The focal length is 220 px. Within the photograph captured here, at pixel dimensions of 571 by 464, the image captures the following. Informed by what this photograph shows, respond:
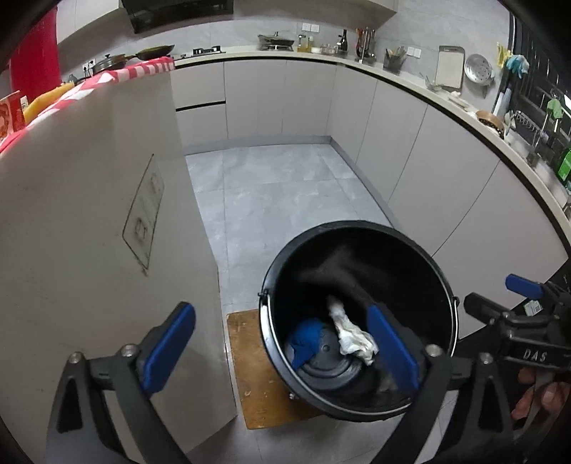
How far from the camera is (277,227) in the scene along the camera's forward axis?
1.167 m

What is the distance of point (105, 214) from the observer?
16.8 centimetres

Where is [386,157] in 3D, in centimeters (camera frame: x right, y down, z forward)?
(63.5, -50.8, 109.8)

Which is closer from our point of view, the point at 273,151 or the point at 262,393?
the point at 262,393

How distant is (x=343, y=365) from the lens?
1.174ft

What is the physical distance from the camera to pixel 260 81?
1238 millimetres

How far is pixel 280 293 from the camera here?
250 mm

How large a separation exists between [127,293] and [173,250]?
0.676ft

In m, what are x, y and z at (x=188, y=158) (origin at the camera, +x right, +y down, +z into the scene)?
(-0.727, -0.697, 1.580)

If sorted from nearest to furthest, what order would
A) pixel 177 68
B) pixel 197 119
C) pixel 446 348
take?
pixel 446 348, pixel 177 68, pixel 197 119

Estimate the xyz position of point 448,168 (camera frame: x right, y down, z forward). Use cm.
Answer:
(73.1, -32.4, 68.5)

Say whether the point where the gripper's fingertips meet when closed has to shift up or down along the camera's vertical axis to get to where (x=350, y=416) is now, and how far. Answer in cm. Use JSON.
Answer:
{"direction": "down", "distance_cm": 11.5}

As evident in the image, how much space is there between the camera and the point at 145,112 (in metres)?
0.257

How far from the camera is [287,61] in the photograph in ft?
3.724

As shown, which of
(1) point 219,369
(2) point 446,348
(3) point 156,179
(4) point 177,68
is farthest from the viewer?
(4) point 177,68

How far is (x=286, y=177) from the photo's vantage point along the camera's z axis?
1.443m

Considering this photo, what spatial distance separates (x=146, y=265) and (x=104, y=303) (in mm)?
116

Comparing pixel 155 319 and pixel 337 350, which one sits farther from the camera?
pixel 337 350

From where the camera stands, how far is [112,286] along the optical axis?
16.9 cm

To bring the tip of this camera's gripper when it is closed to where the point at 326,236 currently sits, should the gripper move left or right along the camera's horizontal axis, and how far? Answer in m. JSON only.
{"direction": "right", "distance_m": 0.062}

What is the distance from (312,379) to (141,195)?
1.399ft

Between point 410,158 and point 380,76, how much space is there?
0.542 m

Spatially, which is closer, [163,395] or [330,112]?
[163,395]

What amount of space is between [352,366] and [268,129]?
1707 mm

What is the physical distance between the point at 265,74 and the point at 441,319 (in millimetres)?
1655

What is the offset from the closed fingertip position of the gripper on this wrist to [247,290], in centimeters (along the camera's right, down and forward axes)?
(-13.6, 16.9, 81.0)

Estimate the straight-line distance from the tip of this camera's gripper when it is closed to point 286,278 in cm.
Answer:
12.8
